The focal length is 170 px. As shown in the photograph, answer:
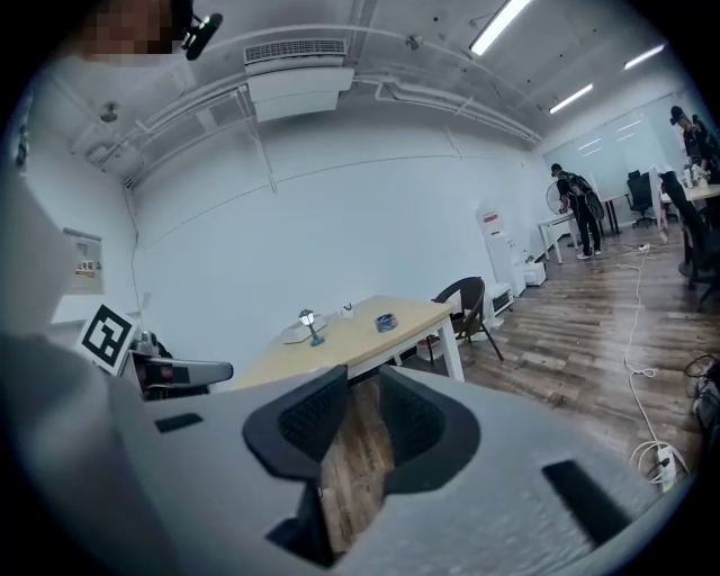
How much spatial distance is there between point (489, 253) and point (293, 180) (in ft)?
8.64

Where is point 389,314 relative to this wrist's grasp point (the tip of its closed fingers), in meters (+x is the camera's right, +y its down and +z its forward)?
(0.125, 0.079, 0.613)

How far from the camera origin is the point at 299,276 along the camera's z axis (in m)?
1.48

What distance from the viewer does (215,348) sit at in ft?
4.11

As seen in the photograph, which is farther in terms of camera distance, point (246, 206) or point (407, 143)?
point (407, 143)

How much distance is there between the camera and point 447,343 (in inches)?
26.37

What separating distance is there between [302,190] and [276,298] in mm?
1076

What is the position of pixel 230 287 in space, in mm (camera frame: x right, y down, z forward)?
(-1207, 32, 1319)

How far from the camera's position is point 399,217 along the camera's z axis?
5.700 ft

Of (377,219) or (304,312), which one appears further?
(377,219)

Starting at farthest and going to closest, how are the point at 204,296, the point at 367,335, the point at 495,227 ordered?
the point at 495,227 → the point at 204,296 → the point at 367,335

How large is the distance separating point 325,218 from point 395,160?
116.9 cm

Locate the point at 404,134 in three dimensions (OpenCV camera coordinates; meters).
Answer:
(0.571, -2.040, 1.836)

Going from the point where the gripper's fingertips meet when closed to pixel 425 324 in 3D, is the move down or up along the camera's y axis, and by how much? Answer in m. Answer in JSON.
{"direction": "down", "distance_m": 0.103}

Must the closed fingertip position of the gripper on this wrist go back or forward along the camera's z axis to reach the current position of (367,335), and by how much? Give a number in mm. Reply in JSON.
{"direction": "forward", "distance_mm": 602}

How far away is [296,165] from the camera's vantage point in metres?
1.50

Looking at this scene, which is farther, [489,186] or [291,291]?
[489,186]

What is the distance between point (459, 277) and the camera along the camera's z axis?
1.90 metres

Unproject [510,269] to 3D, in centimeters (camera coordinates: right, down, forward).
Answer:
(197.9, -19.4, 185.0)

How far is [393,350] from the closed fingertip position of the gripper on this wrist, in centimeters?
53.5

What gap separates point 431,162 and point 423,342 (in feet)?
7.39

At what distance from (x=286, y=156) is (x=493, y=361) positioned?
9.073 feet

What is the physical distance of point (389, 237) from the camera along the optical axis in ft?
5.57

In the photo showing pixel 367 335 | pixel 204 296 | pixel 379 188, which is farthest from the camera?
pixel 379 188

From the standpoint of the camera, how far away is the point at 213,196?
1.28m

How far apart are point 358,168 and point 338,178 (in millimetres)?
274

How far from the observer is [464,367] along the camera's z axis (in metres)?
1.23
